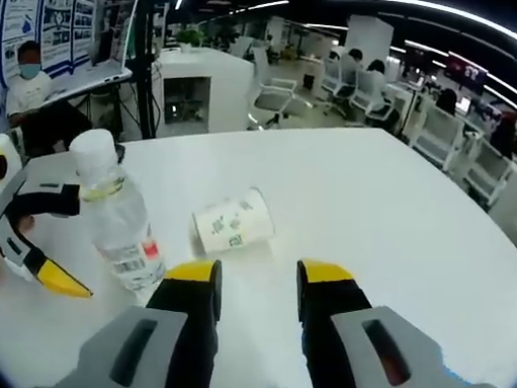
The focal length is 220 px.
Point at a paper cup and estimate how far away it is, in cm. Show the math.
Pixel: (239, 222)
Opposite edges: (199, 240), (268, 210)
Size in the image = sqrt((268 - 199)^2 + (240 - 210)^2) = 75 px
Physical size ≈ 8.8 cm
Depth = focal length * physical size / size in the image = 220 * 8.8 / 75 = 25.8 cm
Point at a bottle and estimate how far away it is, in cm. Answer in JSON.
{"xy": [112, 208], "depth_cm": 12.1}
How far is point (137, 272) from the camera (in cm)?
15.5
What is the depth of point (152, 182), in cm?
34.4
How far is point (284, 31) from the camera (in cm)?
441.6
